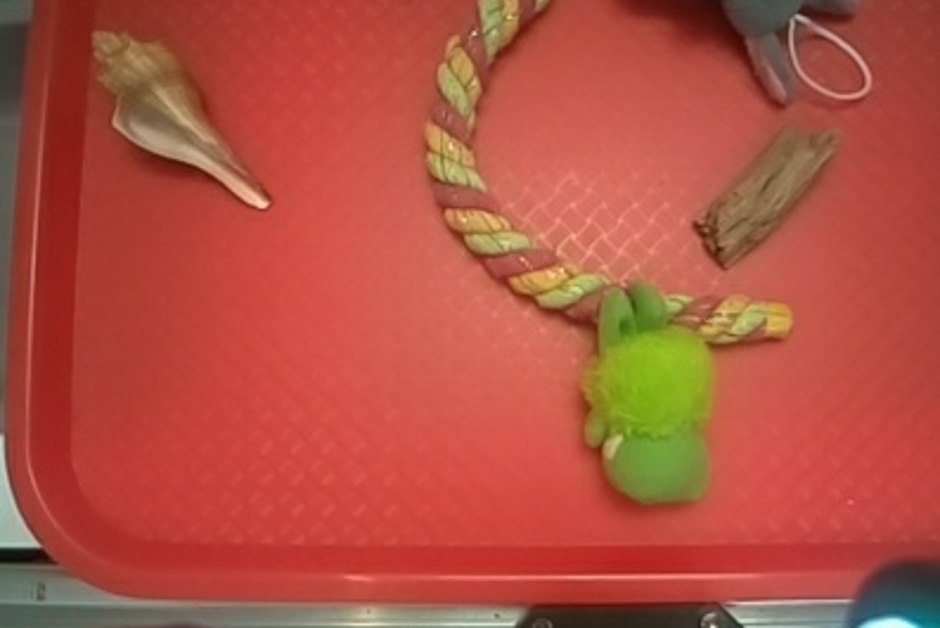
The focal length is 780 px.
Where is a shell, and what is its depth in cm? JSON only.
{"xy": [164, 112], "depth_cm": 26.5}
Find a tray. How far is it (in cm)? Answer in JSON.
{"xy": [323, 513], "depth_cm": 27.9}
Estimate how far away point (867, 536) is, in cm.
28.3
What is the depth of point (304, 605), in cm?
28.1
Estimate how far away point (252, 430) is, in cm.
28.0
